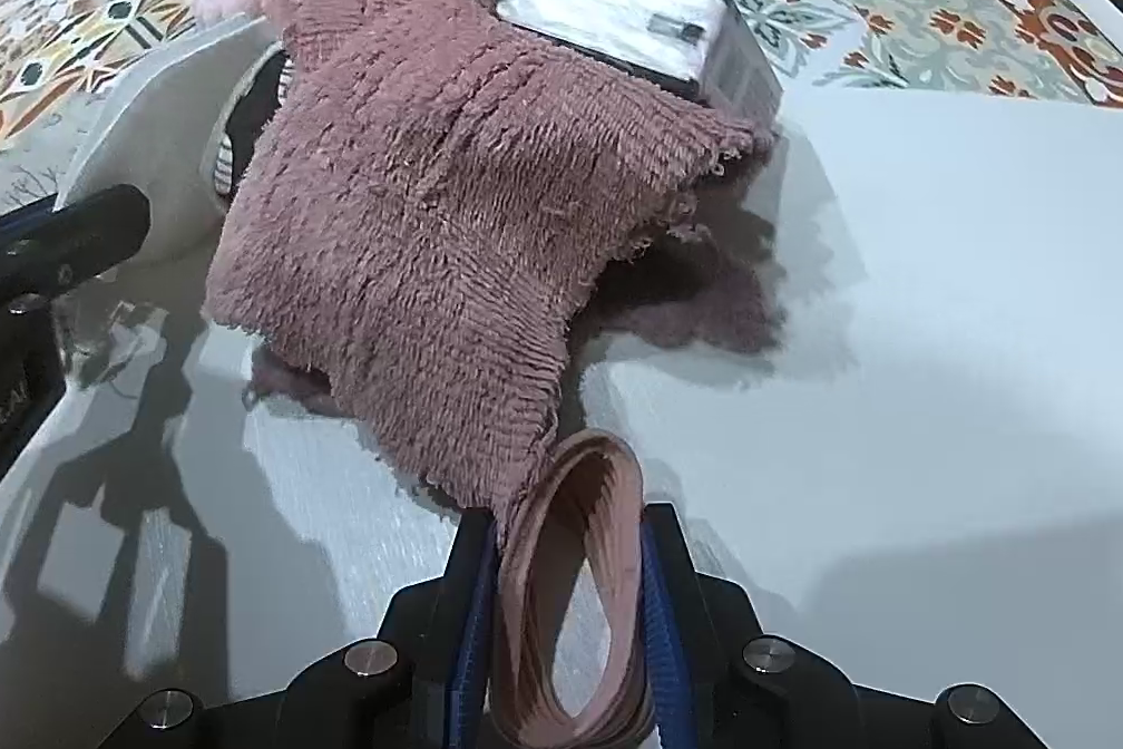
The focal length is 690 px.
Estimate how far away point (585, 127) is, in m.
0.118
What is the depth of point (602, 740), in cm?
10.4
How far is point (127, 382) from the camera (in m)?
0.157
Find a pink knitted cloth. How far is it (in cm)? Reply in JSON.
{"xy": [446, 178], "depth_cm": 12.1}
